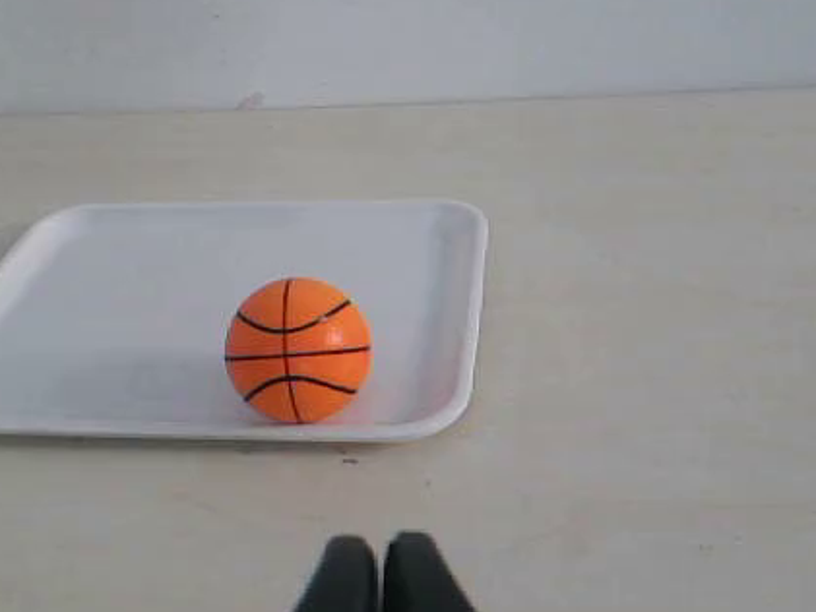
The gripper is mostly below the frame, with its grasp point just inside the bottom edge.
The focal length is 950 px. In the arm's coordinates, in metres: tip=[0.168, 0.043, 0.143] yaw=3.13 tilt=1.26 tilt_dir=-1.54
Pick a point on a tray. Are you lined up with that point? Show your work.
Tray: at (78, 312)
Spot straight below the gripper: below the picture
Offset right in the picture ≈ -0.178 m
Offset up in the picture ≈ 0.324 m
Picture right, in the arm's axes = (cos(yaw), sin(yaw)) = (cos(3.13), sin(3.13)) = (-1.000, 0.012)
Picture up, in the arm's axes = (-sin(yaw), cos(yaw)) = (-0.012, -1.000)
Move = offset right * picture right + offset up * picture up = -0.178 * (-1.000, 0.012) + 0.324 * (-0.012, -1.000) = (0.174, -0.326) m
New position = tip + move = (0.168, 0.043) + (0.174, -0.326) = (0.342, -0.283) m
Distance to move = sqrt(0.174^2 + (-0.326)^2) = 0.370 m
Lined up (within 0.02 m)? 0.370 >= 0.02, so no
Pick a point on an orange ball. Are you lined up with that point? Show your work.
Orange ball: at (295, 353)
Spot straight below the gripper: below the picture
Offset right in the picture ≈ -0.050 m
Offset up in the picture ≈ 0.215 m
Picture right, in the arm's axes = (cos(yaw), sin(yaw)) = (cos(3.13), sin(3.13)) = (-1.000, 0.012)
Picture up, in the arm's axes = (-sin(yaw), cos(yaw)) = (-0.012, -1.000)
Move = offset right * picture right + offset up * picture up = -0.050 * (-1.000, 0.012) + 0.215 * (-0.012, -1.000) = (0.047, -0.216) m
New position = tip + move = (0.168, 0.043) + (0.047, -0.216) = (0.215, -0.173) m
Distance to move = sqrt(0.047^2 + (-0.216)^2) = 0.221 m
Lined up (within 0.02 m)? 0.221 >= 0.02, so no
